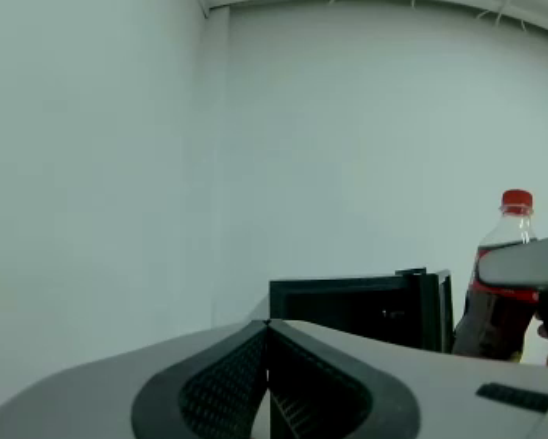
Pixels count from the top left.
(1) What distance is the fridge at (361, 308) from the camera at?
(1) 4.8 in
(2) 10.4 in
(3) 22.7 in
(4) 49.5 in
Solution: 3
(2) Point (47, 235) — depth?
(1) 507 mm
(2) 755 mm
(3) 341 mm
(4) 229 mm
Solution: 3
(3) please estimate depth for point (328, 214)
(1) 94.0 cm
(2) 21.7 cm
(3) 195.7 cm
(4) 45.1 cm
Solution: 1
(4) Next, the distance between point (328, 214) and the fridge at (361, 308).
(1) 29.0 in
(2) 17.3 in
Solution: 2
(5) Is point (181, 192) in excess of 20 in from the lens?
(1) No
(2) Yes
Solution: 2
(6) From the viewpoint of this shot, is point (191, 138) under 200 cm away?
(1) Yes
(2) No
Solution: 1
